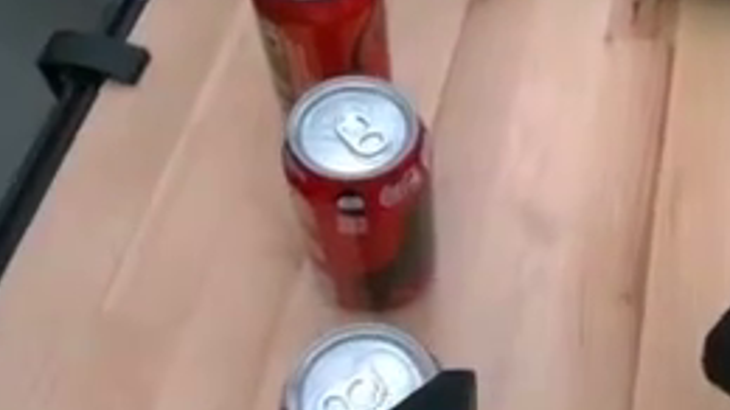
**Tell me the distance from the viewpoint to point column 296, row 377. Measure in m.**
0.339 m

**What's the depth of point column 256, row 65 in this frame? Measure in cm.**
58.3 cm

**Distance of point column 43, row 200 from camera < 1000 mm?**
yep

